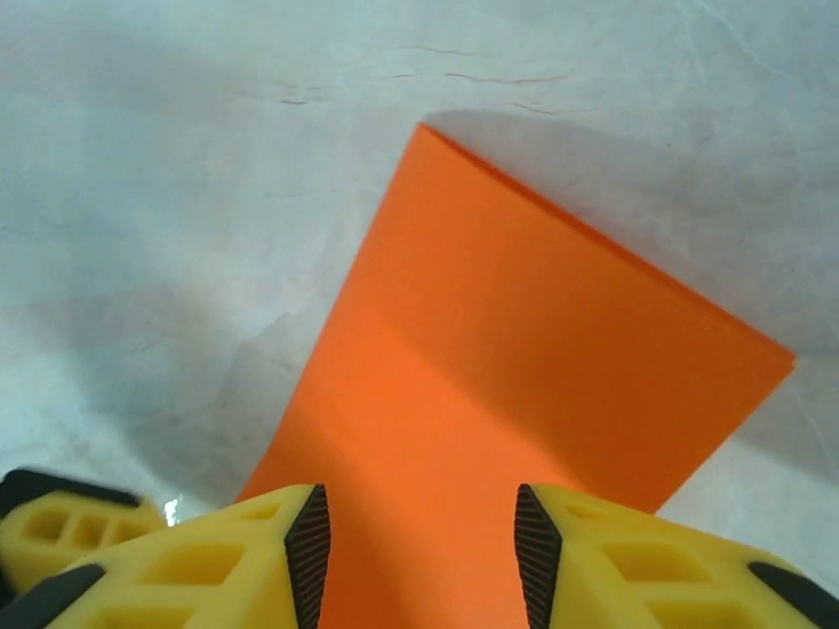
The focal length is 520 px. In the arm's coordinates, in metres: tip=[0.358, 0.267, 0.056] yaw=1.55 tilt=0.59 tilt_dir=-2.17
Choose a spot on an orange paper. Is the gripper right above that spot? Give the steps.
Orange paper: at (500, 350)
Going straight down, the gripper lands at: (503, 434)
Error right in the image ≈ 0.000 m
Error up in the image ≈ 0.022 m
Image right, in the arm's axes = (cos(yaw), sin(yaw)) = (cos(1.55), sin(1.55)) = (0.021, 1.000)
Image up, in the arm's axes = (-sin(yaw), cos(yaw)) = (-1.000, 0.021)
Move = error right * image right + error up * image up = 0.000 * (0.021, 1.000) + 0.022 * (-1.000, 0.021) = (-0.022, 0.000) m
Goal = tip + move = (0.358, 0.267) + (-0.022, 0.000) = (0.336, 0.267) m
Distance to move = sqrt((-0.022)^2 + 0.000^2) = 0.022 m
Lined up (within 0.02 m)? 0.022 >= 0.02, so no
